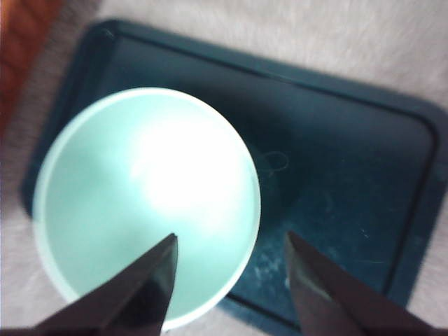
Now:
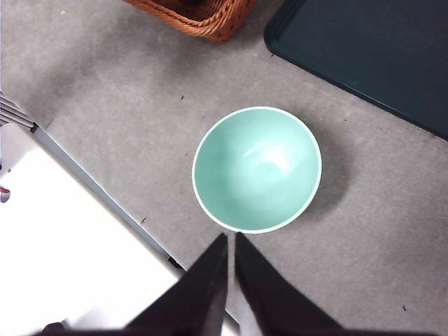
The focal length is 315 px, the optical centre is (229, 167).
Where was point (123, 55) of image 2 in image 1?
out of view
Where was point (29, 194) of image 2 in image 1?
out of view
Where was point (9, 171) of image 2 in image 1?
out of view
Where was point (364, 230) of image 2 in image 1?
out of view
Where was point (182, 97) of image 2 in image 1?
out of view
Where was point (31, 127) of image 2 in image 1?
out of view
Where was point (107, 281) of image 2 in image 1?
out of view
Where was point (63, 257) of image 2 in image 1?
out of view
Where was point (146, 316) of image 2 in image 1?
on the gripper
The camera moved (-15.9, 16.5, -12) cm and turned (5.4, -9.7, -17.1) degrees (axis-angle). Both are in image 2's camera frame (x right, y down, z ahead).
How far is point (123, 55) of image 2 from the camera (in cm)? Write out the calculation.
In image 1: out of view, so can't triangulate
Depth: about 45.1 cm
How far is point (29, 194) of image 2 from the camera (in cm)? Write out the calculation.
In image 1: out of view, so can't triangulate
Depth: about 43.4 cm
